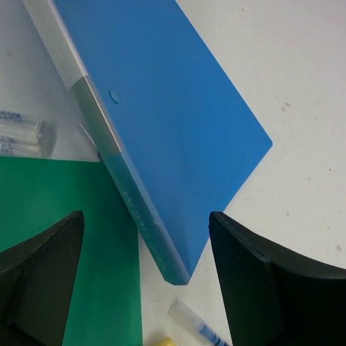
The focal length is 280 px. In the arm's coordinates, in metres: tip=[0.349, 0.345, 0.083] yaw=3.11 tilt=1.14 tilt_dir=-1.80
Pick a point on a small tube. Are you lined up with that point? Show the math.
Small tube: pixel (200, 328)
Where the gripper would land if lowered straight down: (144, 219)
Error right in the image ≈ 0.087 m
Error up in the image ≈ -0.082 m
Image right, in the arm's axes = (cos(yaw), sin(yaw)) = (cos(3.11), sin(3.11)) = (-1.000, 0.032)
Image up, in the arm's axes = (-sin(yaw), cos(yaw)) = (-0.032, -1.000)
Move = error right × image right + error up × image up = 0.087 × (-1.000, 0.032) + (-0.082) × (-0.032, -1.000) = (-0.084, 0.085) m
Target = tip + move = (0.349, 0.345) + (-0.084, 0.085) = (0.265, 0.430) m
Length of the move = √((-0.084)² + 0.085²) = 0.120 m
Lined up (within 0.02 m)? 0.120 ≥ 0.02, so no
